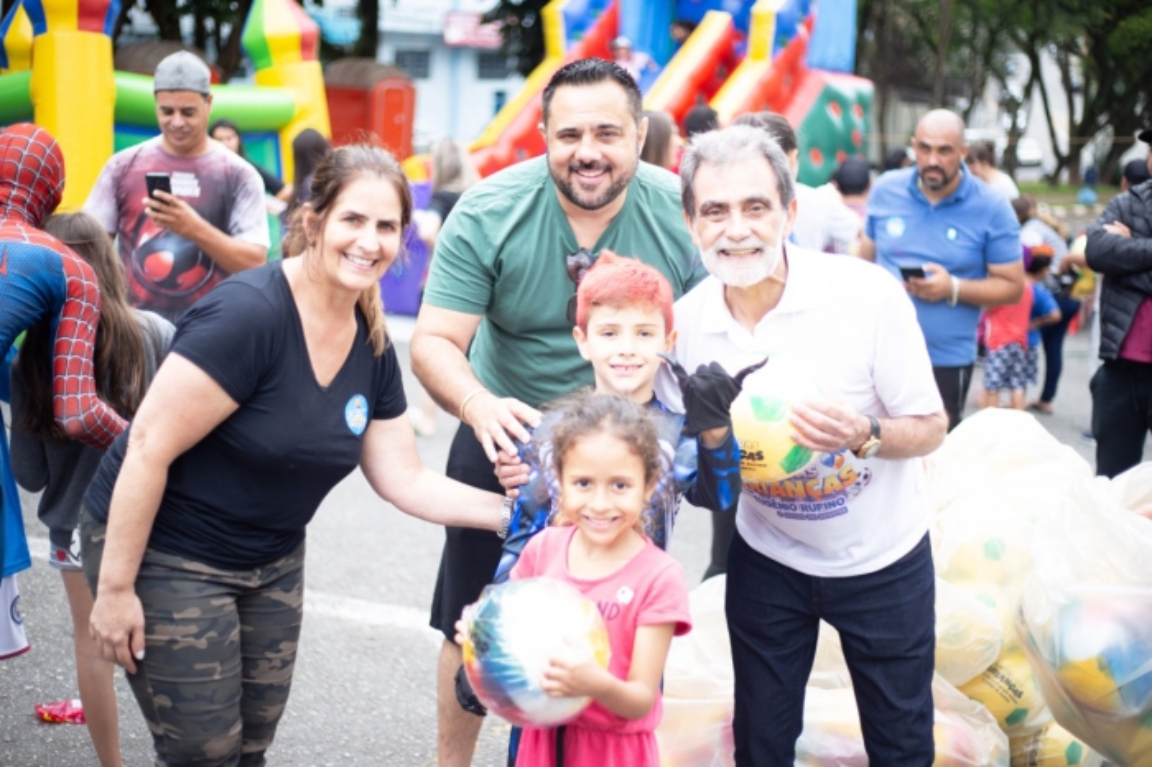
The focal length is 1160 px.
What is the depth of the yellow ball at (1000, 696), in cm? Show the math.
Opposite edges: (1000, 655), (1050, 721)
Actual size ≈ 25.0 cm
Apparent size = √((1050 - 1000)² + (721 - 655)²) = 83 px
Distance from the camera = focal length · actual size / apparent size = 1160 · 25.0 / 83 = 349.4 cm
